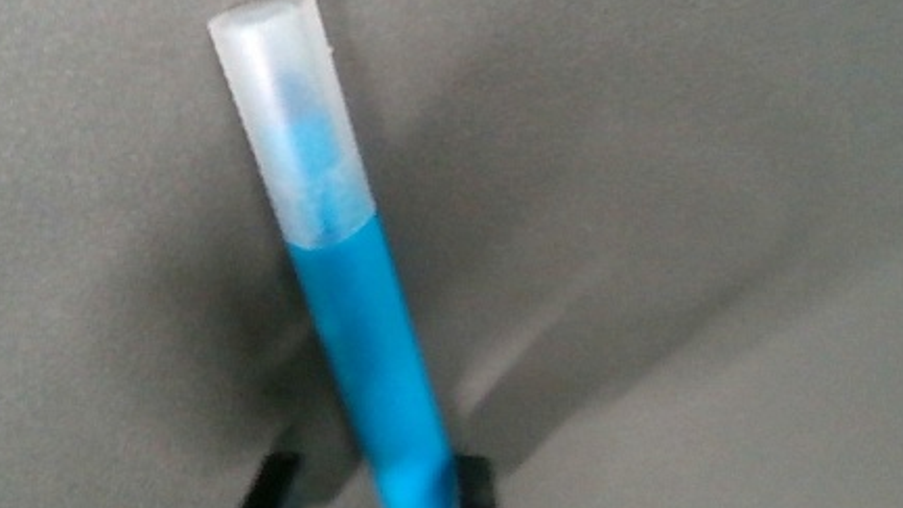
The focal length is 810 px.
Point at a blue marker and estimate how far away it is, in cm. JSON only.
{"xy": [270, 42], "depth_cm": 11.0}
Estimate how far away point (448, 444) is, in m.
0.152
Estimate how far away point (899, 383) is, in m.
0.187
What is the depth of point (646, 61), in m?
0.135
